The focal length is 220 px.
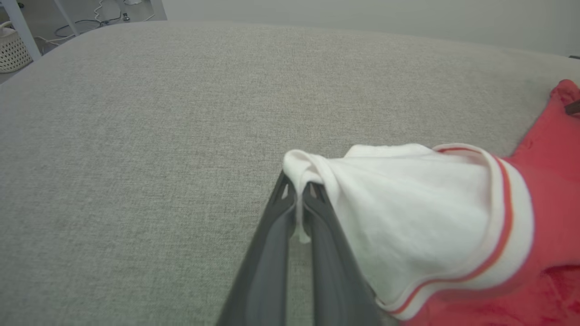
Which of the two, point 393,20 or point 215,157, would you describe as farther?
point 393,20

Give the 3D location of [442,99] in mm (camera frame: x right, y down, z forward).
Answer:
(151, -55, 213)

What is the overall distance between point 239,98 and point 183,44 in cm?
13.8

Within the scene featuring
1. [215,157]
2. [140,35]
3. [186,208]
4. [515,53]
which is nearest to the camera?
[186,208]

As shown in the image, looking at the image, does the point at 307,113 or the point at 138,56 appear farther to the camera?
the point at 138,56

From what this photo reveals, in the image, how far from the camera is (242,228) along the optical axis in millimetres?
129

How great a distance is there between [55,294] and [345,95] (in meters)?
0.241

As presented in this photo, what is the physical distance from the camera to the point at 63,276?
0.361 ft

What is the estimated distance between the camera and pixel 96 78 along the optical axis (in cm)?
21.7

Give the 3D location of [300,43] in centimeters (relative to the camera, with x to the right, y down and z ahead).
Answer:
(1.3, -14.4, 28.1)

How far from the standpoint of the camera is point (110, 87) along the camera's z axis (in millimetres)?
206

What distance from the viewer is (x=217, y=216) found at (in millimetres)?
133

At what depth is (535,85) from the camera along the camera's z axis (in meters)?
0.255

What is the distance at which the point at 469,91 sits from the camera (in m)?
0.227

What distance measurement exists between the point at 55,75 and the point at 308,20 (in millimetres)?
512

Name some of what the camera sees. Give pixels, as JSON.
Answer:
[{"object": "woven basket", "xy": [12, 49]}, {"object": "short sleeve", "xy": [408, 203]}]

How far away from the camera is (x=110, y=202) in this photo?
135mm

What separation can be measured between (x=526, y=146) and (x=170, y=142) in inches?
11.44
